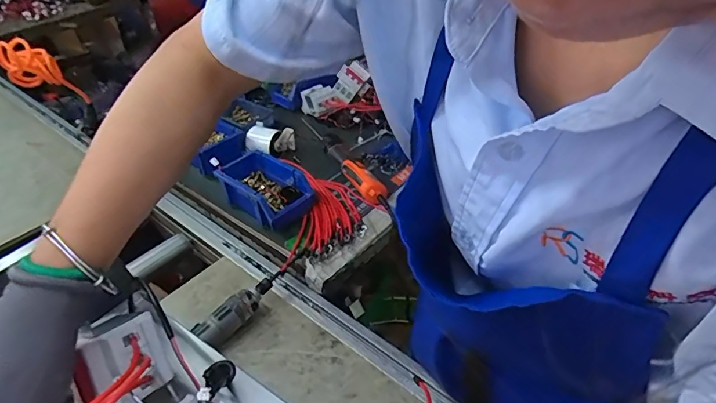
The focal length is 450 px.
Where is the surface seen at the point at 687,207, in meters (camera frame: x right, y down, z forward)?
(0.117, 0.002, 0.161)

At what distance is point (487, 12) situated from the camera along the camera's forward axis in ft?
0.666

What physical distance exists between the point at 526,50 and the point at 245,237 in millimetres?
680

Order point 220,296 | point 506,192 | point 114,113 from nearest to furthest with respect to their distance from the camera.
1. point 506,192
2. point 114,113
3. point 220,296

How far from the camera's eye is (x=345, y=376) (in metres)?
0.591

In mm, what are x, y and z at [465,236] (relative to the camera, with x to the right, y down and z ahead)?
(67, 22, 285)

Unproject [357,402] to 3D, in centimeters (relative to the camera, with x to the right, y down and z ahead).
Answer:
(-0.1, 24.9, 56.1)

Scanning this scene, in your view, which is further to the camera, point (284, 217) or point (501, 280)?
point (284, 217)

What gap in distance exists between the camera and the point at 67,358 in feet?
0.927

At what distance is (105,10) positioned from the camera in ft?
7.780

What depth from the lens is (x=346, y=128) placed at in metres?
1.046

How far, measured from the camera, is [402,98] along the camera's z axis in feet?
1.065

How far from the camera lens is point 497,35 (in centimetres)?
20.9

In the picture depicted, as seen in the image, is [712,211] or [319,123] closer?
[712,211]

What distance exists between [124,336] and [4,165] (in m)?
0.996

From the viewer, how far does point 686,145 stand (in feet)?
0.529

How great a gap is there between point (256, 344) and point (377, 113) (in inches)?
23.16

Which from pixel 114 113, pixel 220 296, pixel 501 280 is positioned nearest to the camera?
pixel 501 280

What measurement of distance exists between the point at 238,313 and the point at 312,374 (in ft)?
0.436

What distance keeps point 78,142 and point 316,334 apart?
89.0cm

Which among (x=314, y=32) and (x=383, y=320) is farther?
(x=383, y=320)

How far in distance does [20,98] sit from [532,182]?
160.6 cm

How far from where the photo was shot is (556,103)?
0.223 m
